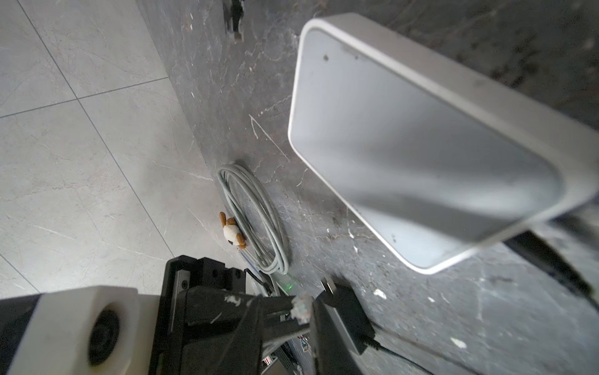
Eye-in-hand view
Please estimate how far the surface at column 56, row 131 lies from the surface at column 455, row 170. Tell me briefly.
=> Close to 26 inches.
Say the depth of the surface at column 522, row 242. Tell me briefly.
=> It's 3 inches away.
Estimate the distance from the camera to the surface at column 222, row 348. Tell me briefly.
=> 5 inches, roughly.
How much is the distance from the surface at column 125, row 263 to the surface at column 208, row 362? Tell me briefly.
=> Roughly 23 inches.
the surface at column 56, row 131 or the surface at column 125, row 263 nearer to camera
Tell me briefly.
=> the surface at column 56, row 131
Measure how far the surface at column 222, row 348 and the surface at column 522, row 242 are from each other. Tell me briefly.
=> About 6 inches, straight-line.
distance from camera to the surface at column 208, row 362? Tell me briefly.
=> Roughly 5 inches from the viewpoint.
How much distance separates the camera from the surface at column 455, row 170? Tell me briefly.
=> Depth: 3 inches.
